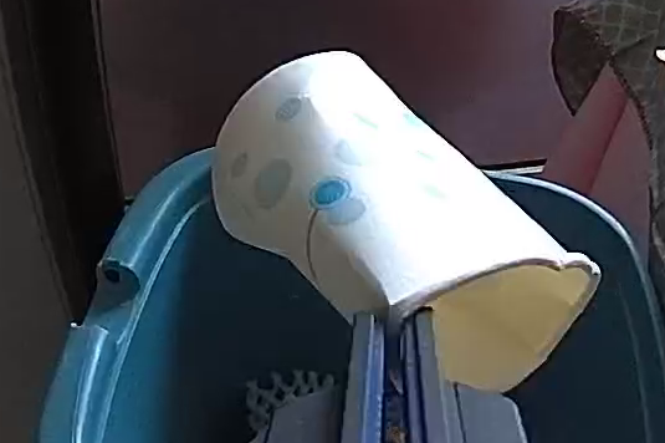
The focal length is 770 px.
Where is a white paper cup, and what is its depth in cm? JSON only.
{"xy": [326, 173], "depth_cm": 15.0}
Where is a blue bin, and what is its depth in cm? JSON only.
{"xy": [194, 314], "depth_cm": 30.8}
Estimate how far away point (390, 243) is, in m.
0.132
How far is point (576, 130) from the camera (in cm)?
48.9
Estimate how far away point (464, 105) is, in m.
0.628
